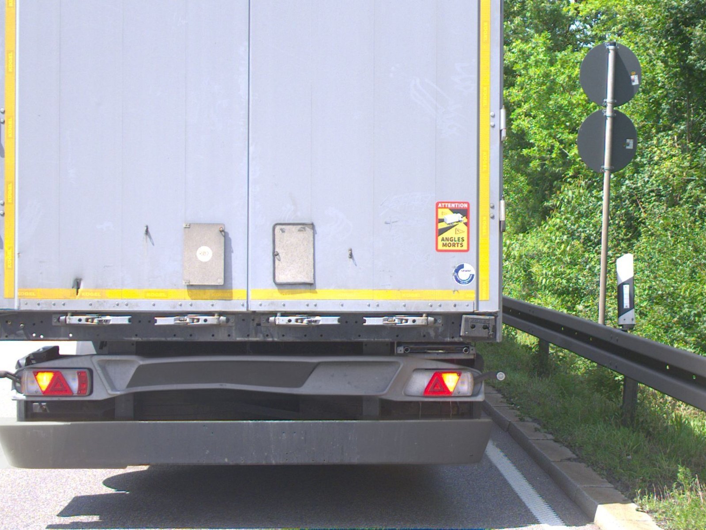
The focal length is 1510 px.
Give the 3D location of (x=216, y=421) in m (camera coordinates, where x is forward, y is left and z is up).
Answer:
(8.62, 0.78, -0.88)

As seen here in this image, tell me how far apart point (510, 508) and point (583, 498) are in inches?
18.7

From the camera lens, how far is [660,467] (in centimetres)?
925

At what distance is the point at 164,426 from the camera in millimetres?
8435

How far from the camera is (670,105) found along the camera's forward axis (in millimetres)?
21809

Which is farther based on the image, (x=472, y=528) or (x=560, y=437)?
(x=560, y=437)

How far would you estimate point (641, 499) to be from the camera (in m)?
8.16

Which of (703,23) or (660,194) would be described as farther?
(660,194)

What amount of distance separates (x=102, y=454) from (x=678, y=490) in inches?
129

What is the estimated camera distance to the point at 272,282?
25.5ft

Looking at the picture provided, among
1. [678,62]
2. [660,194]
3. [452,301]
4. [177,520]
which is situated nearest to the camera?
[452,301]

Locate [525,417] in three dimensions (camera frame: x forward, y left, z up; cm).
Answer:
(1184, -135, -118)

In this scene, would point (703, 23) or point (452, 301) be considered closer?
point (452, 301)

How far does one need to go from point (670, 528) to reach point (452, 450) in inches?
44.3

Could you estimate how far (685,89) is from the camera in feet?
67.9

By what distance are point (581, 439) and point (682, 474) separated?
5.35ft

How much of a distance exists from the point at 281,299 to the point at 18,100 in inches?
63.6

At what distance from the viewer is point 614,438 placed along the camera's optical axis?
33.7ft

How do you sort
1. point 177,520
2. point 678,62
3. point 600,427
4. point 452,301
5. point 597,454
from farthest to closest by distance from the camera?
point 678,62 > point 600,427 > point 597,454 > point 177,520 > point 452,301

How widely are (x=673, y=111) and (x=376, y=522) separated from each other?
14.9 meters

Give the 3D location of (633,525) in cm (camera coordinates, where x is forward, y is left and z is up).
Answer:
(752, -139, -128)

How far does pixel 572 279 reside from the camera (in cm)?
2347

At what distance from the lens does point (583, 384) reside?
1359 cm
